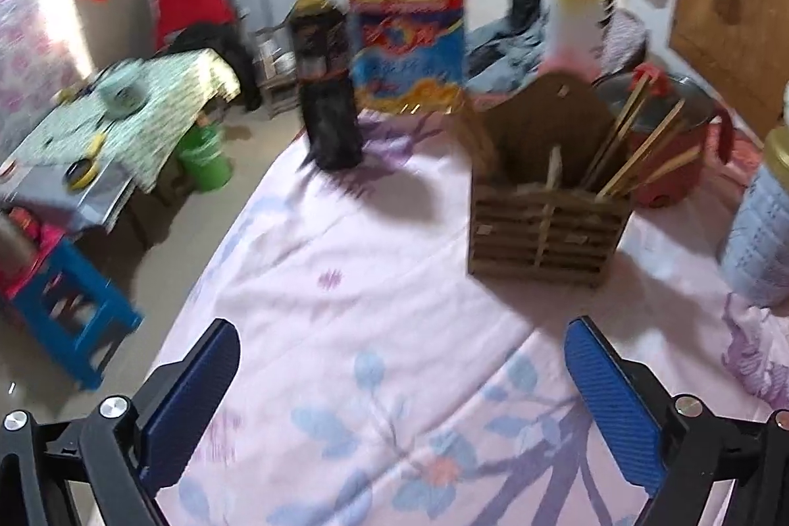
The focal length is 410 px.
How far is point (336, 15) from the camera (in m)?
0.43
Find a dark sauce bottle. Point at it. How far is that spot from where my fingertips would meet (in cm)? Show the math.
Where the fingertips would meet: at (403, 314), depth ≈ 13.1 cm
Dark sauce bottle: at (315, 20), depth ≈ 42.5 cm
Ahead = object depth − fingertip depth = 42.5 − 13.1 = 29.4 cm
Right of the fingertips ≈ -10.2 cm
Down from the fingertips ≈ -25.3 cm
Total distance = √(ahead² + right² + down²) = √(29.4² + (-10.2)² + (-25.3)²) = 40.1 cm
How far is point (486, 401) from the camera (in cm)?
30.2
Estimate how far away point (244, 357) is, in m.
0.34
